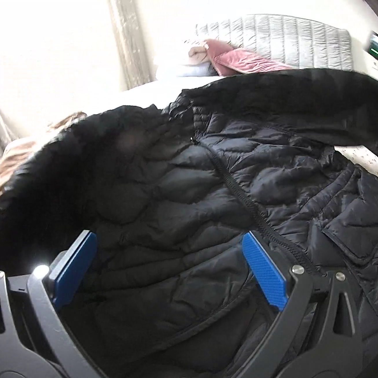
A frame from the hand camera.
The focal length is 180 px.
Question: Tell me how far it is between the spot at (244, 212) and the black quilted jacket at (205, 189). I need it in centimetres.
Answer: Estimated: 5.7 centimetres.

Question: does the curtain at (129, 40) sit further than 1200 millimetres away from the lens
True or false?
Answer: true

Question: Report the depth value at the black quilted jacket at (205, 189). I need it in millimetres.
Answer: Approximately 221 millimetres.

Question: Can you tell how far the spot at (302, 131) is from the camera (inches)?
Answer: Maybe 11.8 inches.

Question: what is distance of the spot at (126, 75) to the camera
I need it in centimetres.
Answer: Its depth is about 201.4 centimetres.

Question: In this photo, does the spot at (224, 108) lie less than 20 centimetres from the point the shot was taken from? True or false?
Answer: false

